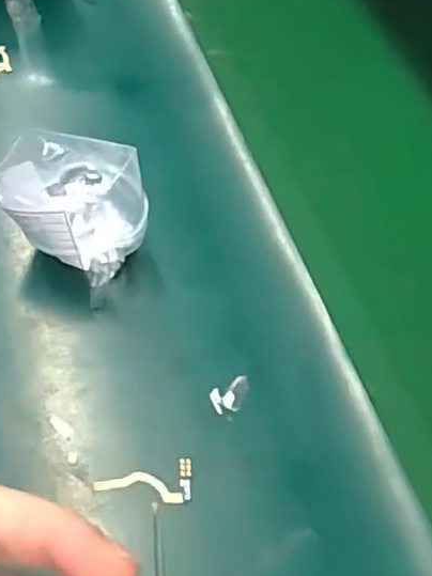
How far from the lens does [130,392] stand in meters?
0.31

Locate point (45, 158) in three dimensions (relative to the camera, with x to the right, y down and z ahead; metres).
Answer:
(-0.088, -0.067, 0.324)

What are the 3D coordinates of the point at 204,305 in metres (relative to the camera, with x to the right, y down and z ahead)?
(-0.007, 0.007, 0.333)

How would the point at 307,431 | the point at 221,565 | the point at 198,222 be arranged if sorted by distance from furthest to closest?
the point at 198,222
the point at 307,431
the point at 221,565

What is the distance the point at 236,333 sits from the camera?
1.076 ft

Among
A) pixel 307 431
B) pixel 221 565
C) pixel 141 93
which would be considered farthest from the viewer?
pixel 141 93

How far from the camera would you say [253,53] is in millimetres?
434

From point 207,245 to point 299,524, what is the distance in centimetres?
13.5

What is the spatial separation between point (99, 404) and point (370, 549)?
12.4 centimetres

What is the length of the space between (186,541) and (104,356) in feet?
0.29

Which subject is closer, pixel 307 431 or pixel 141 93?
pixel 307 431

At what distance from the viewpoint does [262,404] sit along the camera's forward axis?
31.4 cm

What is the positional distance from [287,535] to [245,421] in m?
0.05

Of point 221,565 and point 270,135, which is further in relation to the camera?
point 270,135

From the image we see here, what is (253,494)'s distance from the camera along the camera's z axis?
29.3 centimetres

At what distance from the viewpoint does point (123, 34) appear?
41.8 cm

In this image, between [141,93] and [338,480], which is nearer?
[338,480]

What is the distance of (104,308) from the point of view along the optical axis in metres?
0.33

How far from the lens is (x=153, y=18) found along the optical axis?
1.371 feet

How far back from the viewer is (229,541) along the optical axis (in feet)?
0.93

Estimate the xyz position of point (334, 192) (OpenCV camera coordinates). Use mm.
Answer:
(68, -59, 407)

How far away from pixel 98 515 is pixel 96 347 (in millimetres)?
75

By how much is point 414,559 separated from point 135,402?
0.13 metres
